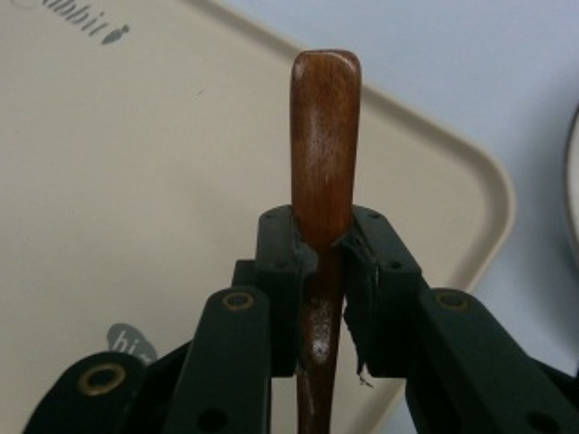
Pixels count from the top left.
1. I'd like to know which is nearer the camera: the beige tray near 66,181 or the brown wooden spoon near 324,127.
brown wooden spoon
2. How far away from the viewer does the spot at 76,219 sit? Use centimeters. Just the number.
22.1
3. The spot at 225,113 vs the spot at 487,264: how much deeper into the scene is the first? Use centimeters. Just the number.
4.8
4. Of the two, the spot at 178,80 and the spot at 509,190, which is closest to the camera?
spot at 509,190
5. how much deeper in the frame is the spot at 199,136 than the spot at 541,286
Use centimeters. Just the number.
3.9
